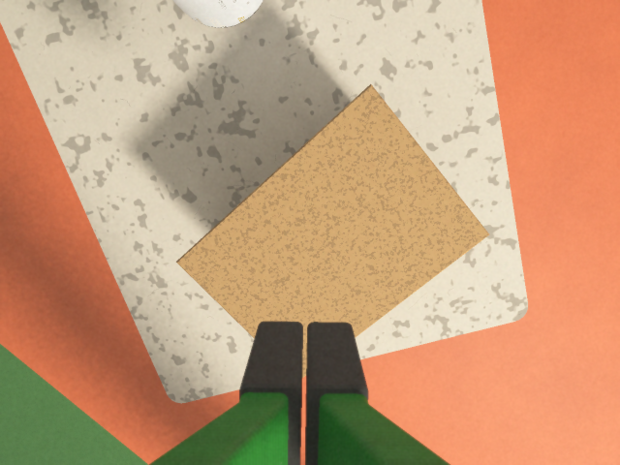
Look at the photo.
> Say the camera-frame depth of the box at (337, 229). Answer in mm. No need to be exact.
183 mm
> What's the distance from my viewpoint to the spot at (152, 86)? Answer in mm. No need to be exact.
243 mm
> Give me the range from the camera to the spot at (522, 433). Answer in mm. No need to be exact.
311 mm
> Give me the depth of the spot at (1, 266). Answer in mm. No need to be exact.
277 mm
